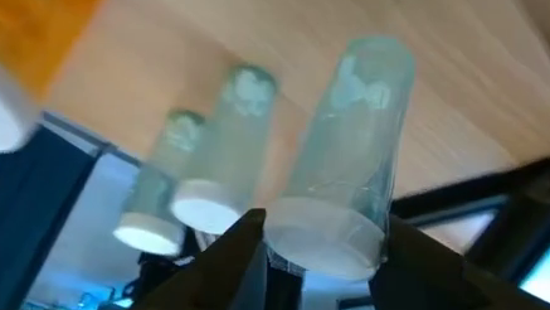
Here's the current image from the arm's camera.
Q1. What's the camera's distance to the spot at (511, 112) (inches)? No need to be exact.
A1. 6 in

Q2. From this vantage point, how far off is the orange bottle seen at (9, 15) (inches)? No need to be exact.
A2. 4 in

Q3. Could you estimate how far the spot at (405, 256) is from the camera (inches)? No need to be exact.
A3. 3 in

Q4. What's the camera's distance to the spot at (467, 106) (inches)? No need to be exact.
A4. 6 in

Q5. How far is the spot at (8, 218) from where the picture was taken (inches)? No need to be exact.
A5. 70 in

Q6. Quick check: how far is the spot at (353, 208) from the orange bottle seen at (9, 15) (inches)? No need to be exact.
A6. 4 in

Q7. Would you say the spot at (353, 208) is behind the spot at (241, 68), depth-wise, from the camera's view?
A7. no

